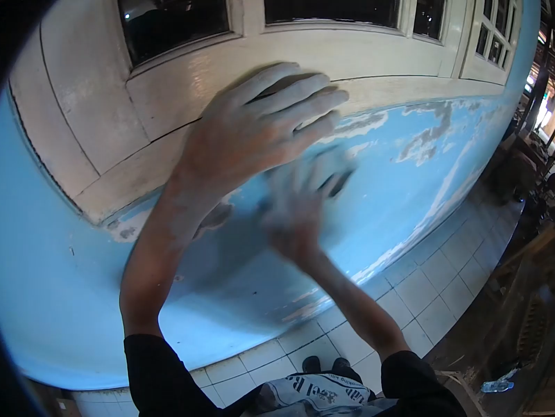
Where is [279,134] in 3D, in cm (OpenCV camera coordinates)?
(0.1, -5.4, 14.9)

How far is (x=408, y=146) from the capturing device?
13.10 inches

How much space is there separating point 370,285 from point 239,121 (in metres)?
1.534

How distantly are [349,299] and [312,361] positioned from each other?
1174mm

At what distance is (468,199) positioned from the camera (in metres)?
1.709

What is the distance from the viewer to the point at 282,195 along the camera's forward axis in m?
0.249

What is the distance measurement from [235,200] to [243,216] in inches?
1.17

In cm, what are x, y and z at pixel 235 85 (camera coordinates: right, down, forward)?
(-3.5, -9.5, 14.5)

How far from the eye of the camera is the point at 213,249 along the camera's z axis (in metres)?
0.296

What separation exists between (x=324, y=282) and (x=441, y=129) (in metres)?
0.411

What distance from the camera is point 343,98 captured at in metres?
0.176

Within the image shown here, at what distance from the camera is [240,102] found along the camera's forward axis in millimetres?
143

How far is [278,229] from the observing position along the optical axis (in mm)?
269

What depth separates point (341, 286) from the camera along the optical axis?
0.317 metres

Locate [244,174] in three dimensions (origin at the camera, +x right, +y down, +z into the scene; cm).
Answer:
(-2.7, -2.7, 16.7)

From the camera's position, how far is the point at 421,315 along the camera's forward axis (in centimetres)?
116.5

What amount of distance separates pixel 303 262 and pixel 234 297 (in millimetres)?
244
